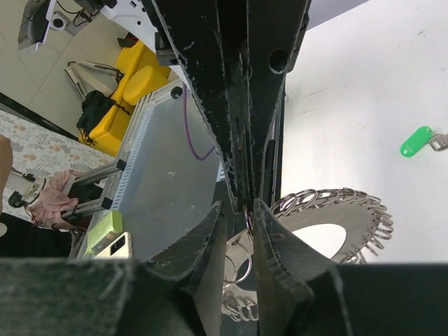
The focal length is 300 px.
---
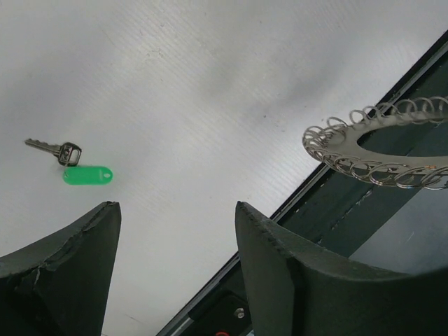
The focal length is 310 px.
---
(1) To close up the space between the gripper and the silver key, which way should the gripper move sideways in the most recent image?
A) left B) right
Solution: A
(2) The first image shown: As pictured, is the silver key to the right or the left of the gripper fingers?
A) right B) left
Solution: A
